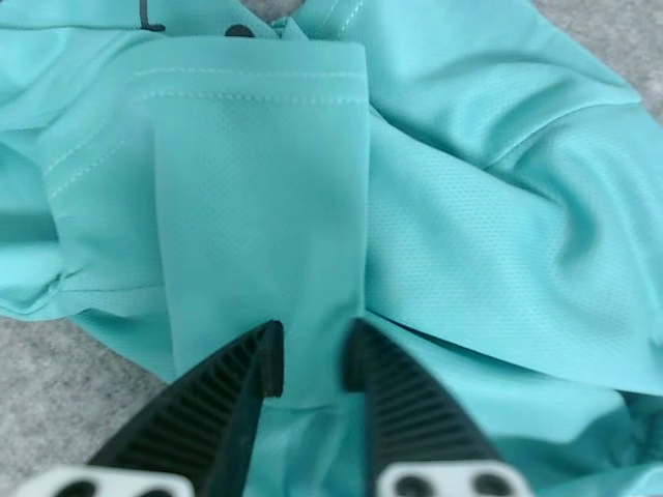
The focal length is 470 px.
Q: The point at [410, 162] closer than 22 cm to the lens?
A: yes
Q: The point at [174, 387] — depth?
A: 9.6 cm
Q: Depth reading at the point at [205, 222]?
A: 12.7 cm
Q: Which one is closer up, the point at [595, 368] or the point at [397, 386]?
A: the point at [397, 386]
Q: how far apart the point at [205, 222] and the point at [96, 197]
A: 3.7 cm
